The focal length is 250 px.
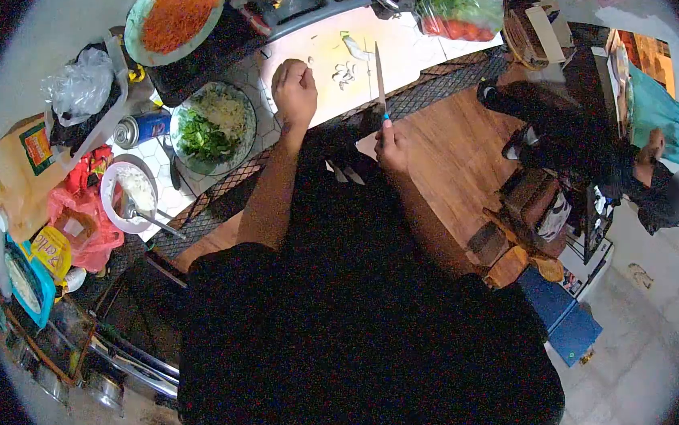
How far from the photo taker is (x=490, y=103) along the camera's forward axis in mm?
1435

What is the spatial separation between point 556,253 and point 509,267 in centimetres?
68.3

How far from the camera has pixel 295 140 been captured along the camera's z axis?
0.444 metres

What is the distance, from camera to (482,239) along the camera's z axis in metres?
1.945

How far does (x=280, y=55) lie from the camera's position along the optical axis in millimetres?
456

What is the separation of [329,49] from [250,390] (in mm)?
916

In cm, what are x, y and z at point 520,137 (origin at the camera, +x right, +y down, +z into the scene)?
(144.1, -60.4, 153.2)

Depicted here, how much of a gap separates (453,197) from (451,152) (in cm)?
35.8

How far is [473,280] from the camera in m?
1.644

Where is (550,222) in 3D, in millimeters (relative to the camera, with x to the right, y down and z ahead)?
(1703, 83, 1462)

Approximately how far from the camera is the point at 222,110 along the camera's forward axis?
47.4 cm

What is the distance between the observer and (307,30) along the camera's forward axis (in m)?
0.435

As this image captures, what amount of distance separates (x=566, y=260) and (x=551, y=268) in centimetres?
27.8

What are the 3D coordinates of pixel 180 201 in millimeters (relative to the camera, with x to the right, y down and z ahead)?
(-416, -29, 552)

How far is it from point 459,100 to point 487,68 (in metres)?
0.339

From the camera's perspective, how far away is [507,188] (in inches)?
69.27

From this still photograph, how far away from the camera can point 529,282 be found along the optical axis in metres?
1.724
